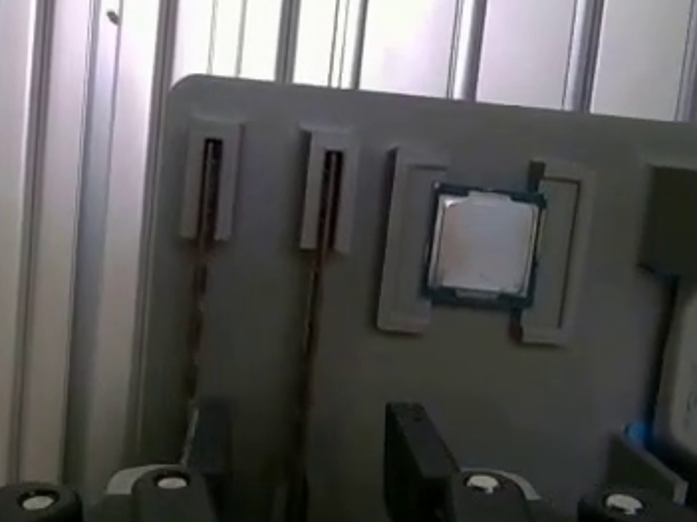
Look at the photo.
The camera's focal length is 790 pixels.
Depth reading at the surface at (503, 380)? Use millimetres. Digits only. 272
Looking at this photo, what's the depth of the surface at (652, 507)? Use millimetres. Digits only. 118
Calculate the distance from the surface at (674, 419) to the surface at (195, 322). Use millimetres. Digits only. 156
Length of the straight line joining the surface at (72, 378) and the surface at (503, 380)? Use millimetres. Digits only. 145
